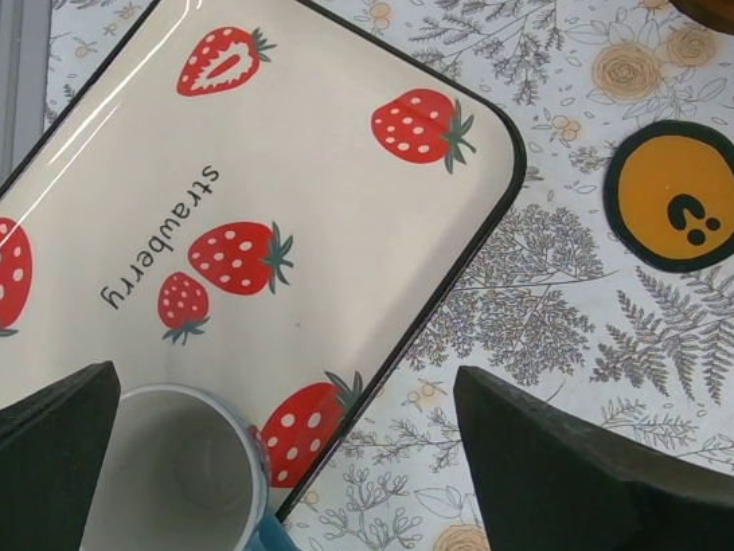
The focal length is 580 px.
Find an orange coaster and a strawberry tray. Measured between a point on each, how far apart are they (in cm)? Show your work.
Orange coaster: pixel (682, 191), depth ≈ 33.0 cm
Strawberry tray: pixel (223, 239), depth ≈ 35.7 cm
Difference in the image plane ≈ 26.8 cm
Depth difference = 35.7 − 33.0 = 2.7 cm
Straight-line distance = √(difference in the image plane² + depth difference²) = √(26.8² + 2.7²) = 26.9 cm
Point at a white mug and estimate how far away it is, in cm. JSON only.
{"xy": [183, 527], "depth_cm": 27.6}
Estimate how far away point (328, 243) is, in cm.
34.8
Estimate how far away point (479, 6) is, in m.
0.370
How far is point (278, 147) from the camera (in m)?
0.364
